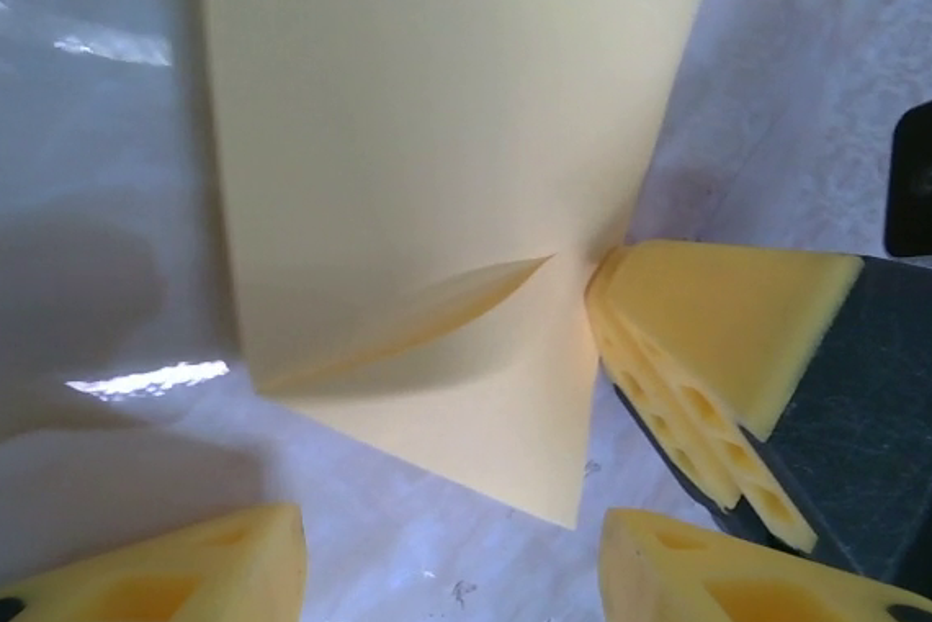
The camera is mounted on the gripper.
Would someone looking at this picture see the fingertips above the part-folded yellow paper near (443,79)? No.
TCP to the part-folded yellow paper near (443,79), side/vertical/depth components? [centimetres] Left: 0 cm, then up: 6 cm, then forward: 2 cm.
